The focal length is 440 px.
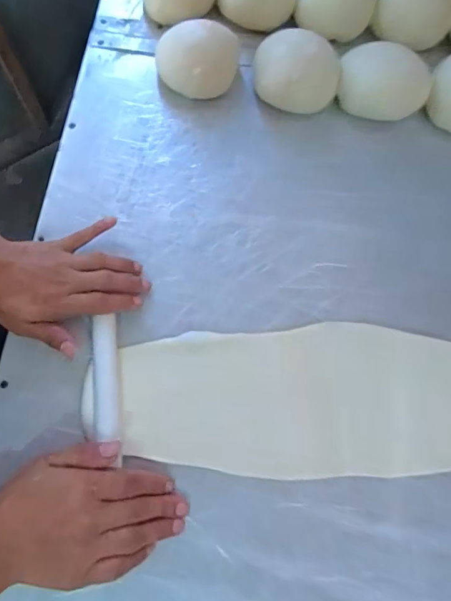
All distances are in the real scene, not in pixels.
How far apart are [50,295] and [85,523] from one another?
0.177 m

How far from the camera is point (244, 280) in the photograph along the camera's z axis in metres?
0.446

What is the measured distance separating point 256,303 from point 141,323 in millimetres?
113

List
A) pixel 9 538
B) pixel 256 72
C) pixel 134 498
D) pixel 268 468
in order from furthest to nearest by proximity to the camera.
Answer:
pixel 256 72 → pixel 268 468 → pixel 134 498 → pixel 9 538

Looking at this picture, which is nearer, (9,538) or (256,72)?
(9,538)

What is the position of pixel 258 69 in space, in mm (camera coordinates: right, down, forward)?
(36, -262, 464)

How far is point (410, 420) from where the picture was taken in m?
0.430

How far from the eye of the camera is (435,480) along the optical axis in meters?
0.428

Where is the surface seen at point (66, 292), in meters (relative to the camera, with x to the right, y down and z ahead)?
(-0.144, -0.010, 0.381)

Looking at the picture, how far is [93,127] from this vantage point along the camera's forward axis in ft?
1.491

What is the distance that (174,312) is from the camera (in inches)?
16.77

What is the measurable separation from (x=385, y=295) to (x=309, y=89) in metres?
0.234

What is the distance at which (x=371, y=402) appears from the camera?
1.411 ft

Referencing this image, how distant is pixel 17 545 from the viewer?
321 millimetres

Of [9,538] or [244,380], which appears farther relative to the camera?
[244,380]

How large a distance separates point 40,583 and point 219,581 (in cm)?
14.1

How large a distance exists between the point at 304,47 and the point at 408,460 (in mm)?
409

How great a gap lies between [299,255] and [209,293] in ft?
0.329

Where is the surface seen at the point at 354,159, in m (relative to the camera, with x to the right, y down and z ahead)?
(0.138, -0.159, 0.484)

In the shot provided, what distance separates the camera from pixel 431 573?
41.5 cm

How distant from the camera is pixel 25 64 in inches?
38.80

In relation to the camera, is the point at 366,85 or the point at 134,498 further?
the point at 366,85

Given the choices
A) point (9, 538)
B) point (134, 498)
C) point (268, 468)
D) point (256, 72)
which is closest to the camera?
point (9, 538)
